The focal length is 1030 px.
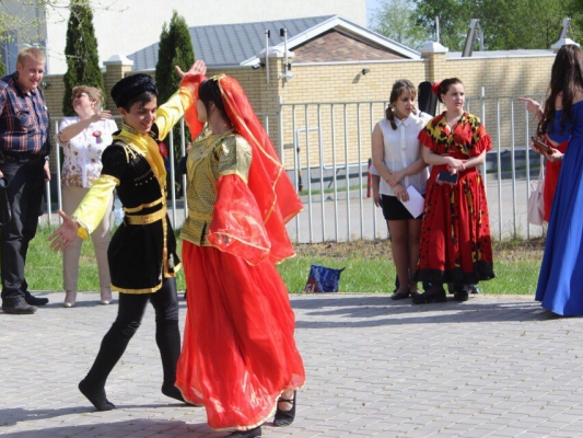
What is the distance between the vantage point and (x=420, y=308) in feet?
27.6

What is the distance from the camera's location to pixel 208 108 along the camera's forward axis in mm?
5144

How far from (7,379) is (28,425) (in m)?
1.13

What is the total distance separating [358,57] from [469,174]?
21.9 meters

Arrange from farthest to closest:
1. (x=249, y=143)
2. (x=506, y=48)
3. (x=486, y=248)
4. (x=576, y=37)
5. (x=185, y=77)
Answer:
(x=506, y=48)
(x=576, y=37)
(x=486, y=248)
(x=185, y=77)
(x=249, y=143)

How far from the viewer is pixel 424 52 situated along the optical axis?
2725cm

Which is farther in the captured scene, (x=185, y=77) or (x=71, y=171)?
(x=71, y=171)

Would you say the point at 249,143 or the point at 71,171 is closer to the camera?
the point at 249,143

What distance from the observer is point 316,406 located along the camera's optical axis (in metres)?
5.65

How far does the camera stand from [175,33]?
21659mm

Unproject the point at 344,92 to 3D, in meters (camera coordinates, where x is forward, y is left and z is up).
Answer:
(26.08, -1.33, 3.21)

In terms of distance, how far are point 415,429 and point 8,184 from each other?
466 centimetres

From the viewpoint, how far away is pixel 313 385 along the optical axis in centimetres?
611

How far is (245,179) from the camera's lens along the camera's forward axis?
5.06 metres

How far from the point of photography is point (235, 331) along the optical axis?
5.07 m

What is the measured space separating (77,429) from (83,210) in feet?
3.89

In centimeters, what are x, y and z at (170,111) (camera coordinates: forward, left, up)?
(586, 69, 62)

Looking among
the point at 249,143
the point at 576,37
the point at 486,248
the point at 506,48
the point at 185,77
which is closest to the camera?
the point at 249,143

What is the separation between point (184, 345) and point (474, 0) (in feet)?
222

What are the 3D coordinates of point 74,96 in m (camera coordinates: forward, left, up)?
(8.56, 1.81, 1.02)

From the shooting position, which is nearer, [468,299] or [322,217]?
[468,299]

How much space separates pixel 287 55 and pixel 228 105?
18.6 metres

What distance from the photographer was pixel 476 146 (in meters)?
8.43
